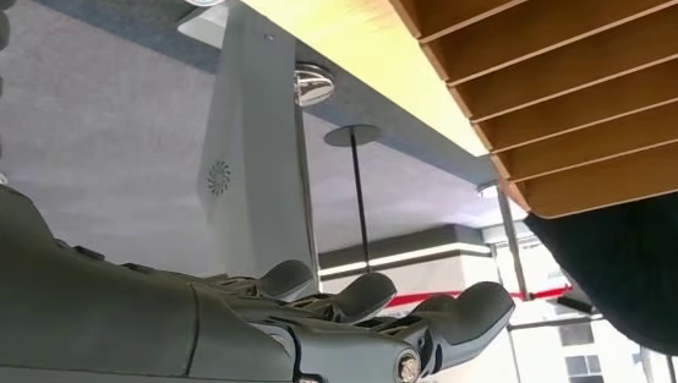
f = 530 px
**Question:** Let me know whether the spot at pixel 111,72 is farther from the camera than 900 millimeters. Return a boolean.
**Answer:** True

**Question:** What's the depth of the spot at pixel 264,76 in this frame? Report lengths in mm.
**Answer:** 1582

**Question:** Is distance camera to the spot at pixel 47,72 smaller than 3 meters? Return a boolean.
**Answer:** True

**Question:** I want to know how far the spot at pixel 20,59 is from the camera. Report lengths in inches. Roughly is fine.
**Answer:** 73

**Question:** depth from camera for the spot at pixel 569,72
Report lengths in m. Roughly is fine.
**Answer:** 0.21

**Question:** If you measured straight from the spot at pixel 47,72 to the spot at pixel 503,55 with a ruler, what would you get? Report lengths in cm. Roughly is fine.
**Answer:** 215

